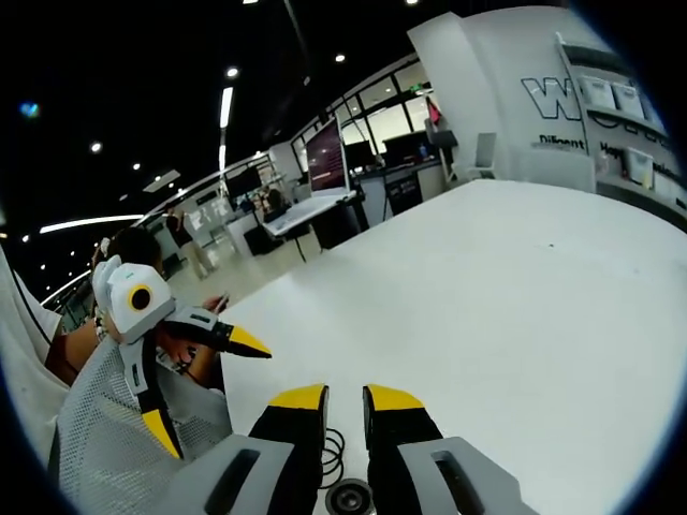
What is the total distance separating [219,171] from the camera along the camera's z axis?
174.71 inches

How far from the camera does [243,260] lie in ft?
11.79

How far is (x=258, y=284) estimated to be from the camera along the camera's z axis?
2436 mm

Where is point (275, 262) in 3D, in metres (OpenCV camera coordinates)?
(-0.950, -0.145, 2.933)

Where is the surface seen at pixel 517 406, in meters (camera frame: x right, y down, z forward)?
(0.159, 0.123, 0.138)

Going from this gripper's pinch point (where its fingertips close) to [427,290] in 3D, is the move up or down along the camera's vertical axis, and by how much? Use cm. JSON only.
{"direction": "up", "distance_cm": 3.5}

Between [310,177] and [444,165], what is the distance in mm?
1901

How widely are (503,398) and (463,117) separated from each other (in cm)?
250.0

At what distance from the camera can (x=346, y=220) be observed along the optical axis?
7.667ft

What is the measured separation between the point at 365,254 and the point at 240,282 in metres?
2.56

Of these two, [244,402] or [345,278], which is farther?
[345,278]

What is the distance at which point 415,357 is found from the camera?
9.41 inches

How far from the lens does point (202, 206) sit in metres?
4.43

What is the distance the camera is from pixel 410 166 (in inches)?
79.35

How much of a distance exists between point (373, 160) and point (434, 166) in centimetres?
84.2

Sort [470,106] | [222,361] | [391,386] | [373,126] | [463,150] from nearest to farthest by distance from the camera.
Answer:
[391,386] → [222,361] → [470,106] → [463,150] → [373,126]

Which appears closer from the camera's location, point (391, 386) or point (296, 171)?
point (391, 386)

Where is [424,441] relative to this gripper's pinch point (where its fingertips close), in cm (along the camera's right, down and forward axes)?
(2.2, -0.6, -6.9)

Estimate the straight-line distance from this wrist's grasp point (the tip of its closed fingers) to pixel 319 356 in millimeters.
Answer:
174

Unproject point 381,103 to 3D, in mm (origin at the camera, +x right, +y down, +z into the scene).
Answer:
(589, -2856, 3010)

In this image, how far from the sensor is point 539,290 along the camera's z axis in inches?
9.55

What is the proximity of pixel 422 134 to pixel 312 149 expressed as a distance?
2.59 meters

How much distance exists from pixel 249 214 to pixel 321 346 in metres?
3.68

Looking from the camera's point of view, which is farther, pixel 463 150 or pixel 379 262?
pixel 463 150

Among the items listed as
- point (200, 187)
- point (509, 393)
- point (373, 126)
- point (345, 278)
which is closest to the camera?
point (509, 393)

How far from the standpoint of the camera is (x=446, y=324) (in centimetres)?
26.7

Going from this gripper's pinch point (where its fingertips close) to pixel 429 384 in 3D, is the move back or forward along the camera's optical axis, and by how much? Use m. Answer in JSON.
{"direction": "forward", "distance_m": 0.077}
